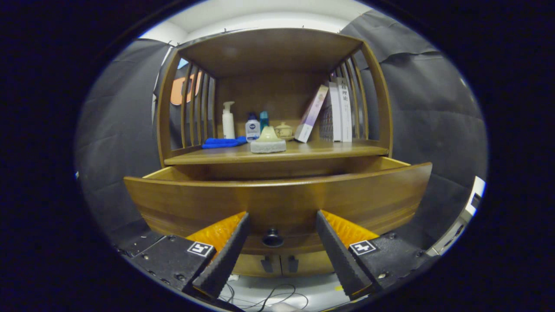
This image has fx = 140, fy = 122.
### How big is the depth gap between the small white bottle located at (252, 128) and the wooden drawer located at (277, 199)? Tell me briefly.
39.1 centimeters, approximately.

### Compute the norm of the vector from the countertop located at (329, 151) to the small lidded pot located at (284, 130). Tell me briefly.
It's about 25.6 centimeters.

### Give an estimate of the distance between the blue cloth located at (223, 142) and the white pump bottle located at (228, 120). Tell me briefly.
roughly 11.6 centimeters

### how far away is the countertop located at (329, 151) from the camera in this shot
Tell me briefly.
Approximately 27.8 centimeters.

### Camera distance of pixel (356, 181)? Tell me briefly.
It's 13.9 centimeters away.

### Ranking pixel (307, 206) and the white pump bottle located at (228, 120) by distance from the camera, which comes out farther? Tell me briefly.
The white pump bottle located at (228, 120) is further.

